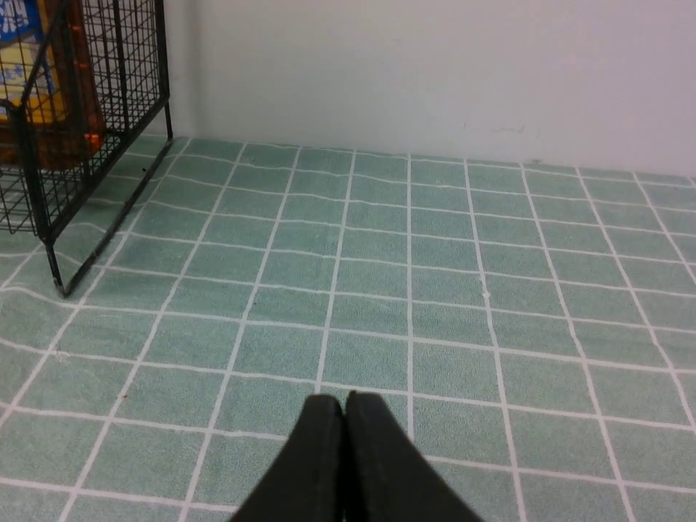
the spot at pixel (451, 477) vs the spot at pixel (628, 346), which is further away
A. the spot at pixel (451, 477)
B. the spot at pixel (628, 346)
B. the spot at pixel (628, 346)
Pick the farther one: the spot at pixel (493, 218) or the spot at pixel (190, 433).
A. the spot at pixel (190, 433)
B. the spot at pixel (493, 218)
B. the spot at pixel (493, 218)
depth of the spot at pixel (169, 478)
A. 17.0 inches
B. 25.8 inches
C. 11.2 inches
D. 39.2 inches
C. 11.2 inches
